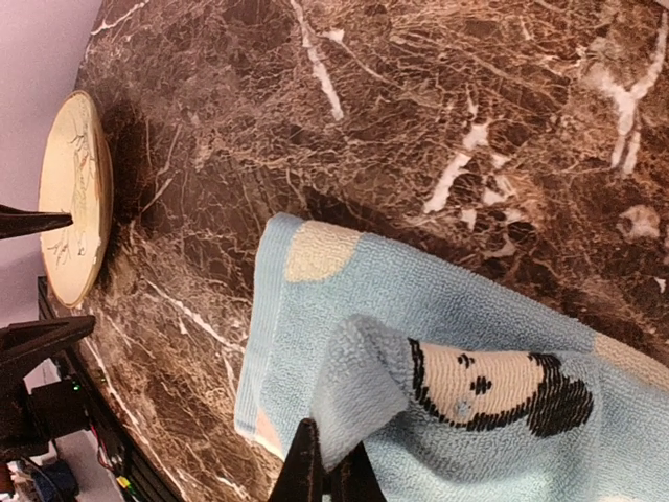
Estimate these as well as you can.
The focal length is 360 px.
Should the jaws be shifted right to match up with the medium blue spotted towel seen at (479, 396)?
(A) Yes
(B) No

A

